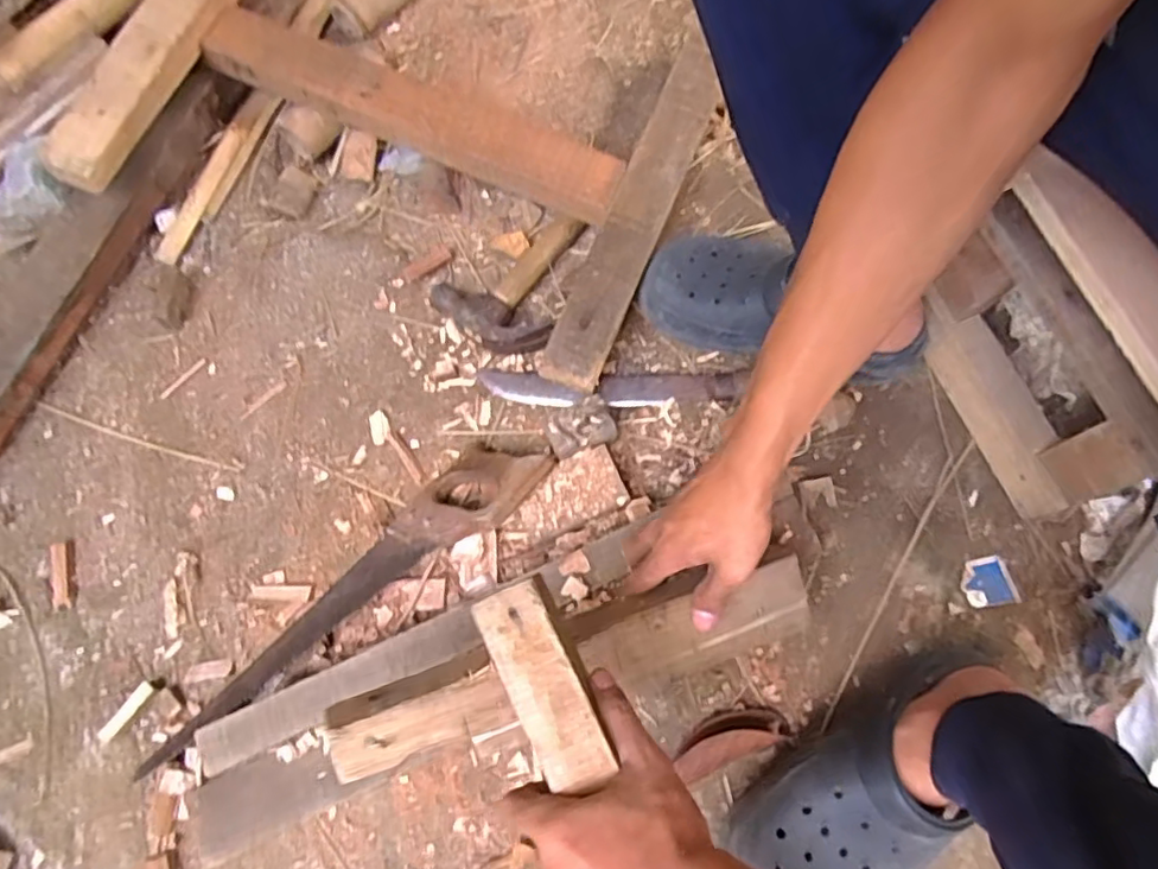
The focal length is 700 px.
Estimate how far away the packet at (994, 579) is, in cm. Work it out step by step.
Endpoints: (960, 589), (1011, 577)
Physical span: about 4.8 cm
Apparent span = sqrt((1011 - 960)^2 + (589 - 577)^2) = 52 px
Depth = focal length * physical span / apparent span = 700 * 4.8 / 52 = 64.6 cm
